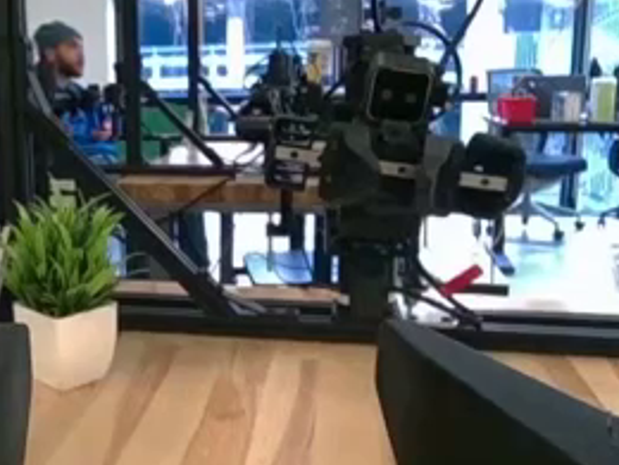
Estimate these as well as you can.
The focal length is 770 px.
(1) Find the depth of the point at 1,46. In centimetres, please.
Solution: It's 73.4 cm away.
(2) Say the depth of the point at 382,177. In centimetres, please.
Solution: Maybe 67.5 cm.
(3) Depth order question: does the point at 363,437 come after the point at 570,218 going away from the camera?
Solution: no
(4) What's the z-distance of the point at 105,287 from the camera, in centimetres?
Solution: I'd say 62.6 cm.
